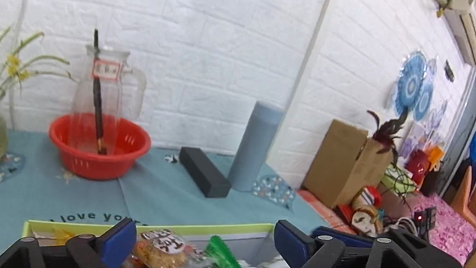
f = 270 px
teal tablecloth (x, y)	(22,201)
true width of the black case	5.6 cm
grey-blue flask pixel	(254,147)
